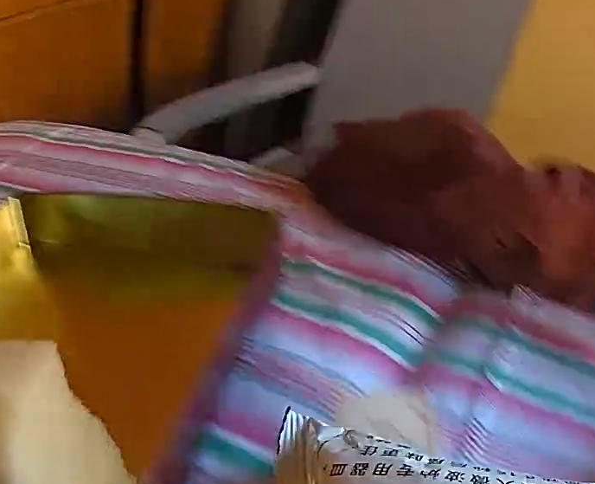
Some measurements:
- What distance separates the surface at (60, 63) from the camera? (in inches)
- ~46.2 in
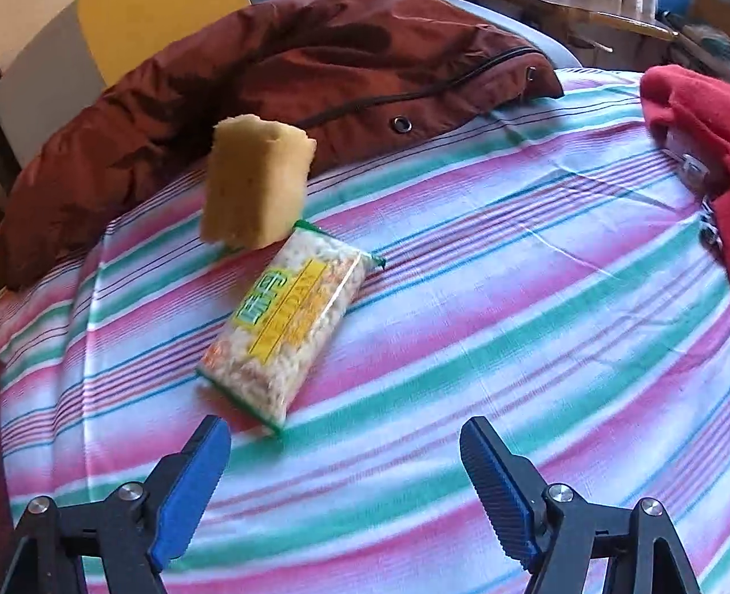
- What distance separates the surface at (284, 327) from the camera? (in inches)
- ~6.5 in
